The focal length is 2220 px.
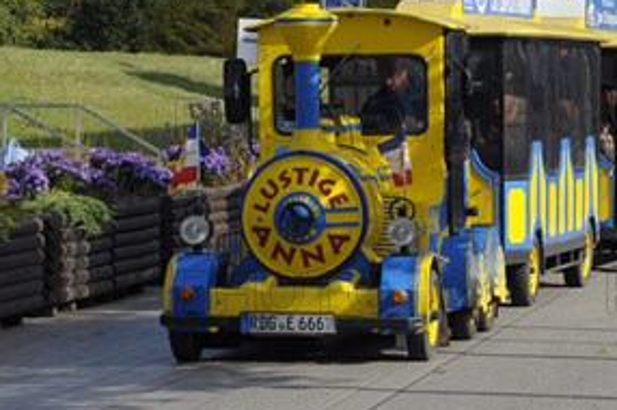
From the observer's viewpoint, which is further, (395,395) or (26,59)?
(26,59)

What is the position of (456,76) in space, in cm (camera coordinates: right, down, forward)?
(134, -116, 2009)

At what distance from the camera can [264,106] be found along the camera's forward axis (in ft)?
66.9

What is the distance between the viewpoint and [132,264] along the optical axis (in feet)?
81.4

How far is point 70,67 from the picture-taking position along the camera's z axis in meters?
62.2

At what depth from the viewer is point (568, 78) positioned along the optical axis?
2490cm

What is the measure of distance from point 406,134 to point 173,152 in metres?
14.2

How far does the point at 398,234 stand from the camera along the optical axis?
18427 millimetres

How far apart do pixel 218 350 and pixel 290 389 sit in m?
3.02

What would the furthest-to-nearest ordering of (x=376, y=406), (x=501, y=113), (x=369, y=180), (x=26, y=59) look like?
(x=26, y=59) > (x=501, y=113) > (x=369, y=180) > (x=376, y=406)

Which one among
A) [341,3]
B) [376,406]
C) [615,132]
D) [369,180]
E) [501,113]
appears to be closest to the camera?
[376,406]

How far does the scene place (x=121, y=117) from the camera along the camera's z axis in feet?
179

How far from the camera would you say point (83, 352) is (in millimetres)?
19316

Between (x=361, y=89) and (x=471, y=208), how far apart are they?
1.52m

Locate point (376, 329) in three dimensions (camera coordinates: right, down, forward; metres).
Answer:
(0.55, 1.01, 18.04)

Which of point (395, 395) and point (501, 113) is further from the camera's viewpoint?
point (501, 113)

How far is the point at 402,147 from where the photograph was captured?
19634 millimetres

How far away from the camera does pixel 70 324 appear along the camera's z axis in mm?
21736

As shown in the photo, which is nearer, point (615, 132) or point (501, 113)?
point (501, 113)

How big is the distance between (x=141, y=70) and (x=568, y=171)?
1680 inches

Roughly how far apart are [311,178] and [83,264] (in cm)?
543

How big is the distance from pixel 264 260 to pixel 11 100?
32638 mm

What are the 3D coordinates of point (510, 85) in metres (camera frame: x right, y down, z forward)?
(2.04, -1.21, 22.41)
